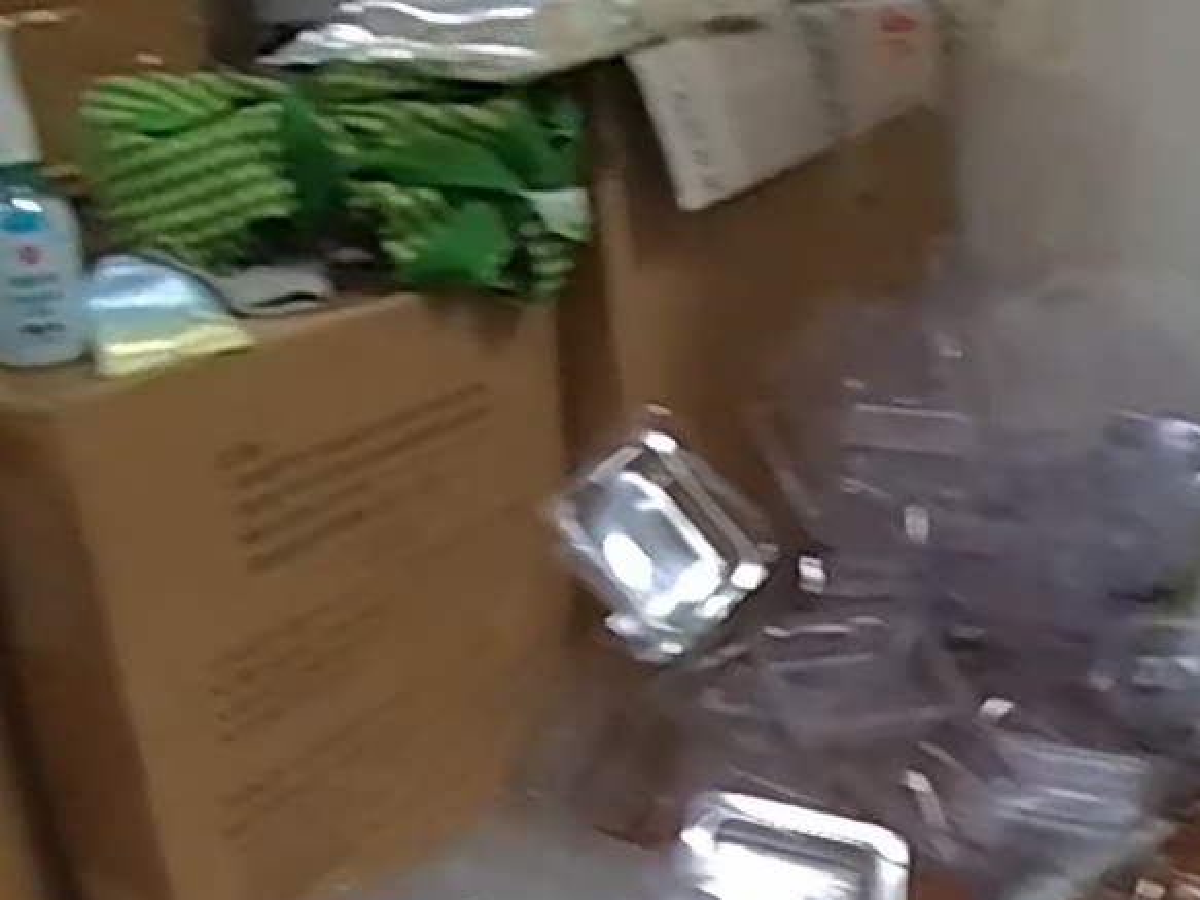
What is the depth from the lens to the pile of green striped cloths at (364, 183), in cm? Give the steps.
Opposite edges: (82, 156), (588, 199)
True size parallel to the image plane: about 22.7 cm
Apparent size = sqrt((588 - 82)^2 + (199 - 156)^2) = 508 px
Focal length: about 1420 px
Distance from the camera = focal length * true size / apparent size = 1420 * 22.7 / 508 = 63.5 cm
